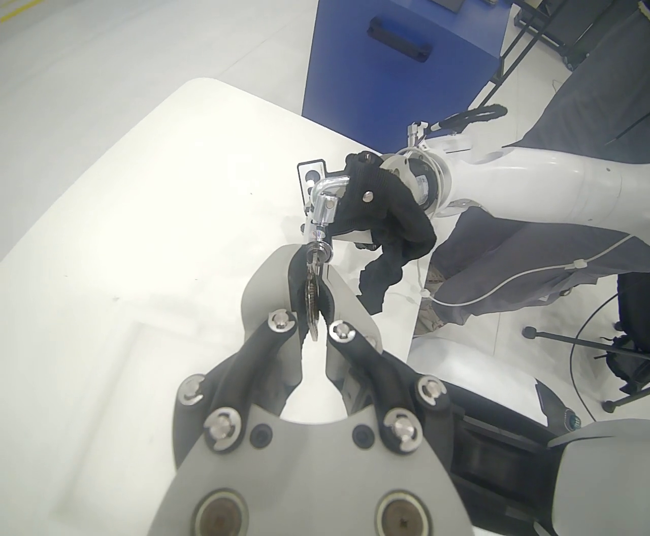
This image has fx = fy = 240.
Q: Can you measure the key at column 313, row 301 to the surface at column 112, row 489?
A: 346 millimeters
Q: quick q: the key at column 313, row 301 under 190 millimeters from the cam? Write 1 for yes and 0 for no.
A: 1
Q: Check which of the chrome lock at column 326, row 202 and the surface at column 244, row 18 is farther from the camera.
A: the surface at column 244, row 18
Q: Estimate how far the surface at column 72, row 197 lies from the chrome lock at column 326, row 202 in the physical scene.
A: 451 millimeters
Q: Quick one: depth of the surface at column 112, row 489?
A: 244 millimeters
